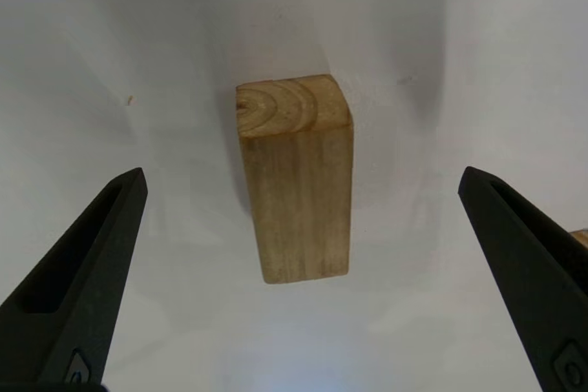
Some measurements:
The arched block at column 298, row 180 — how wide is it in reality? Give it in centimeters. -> 2.9
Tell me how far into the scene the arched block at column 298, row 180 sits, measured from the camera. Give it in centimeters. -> 11.3
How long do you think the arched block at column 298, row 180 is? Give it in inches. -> 2.5
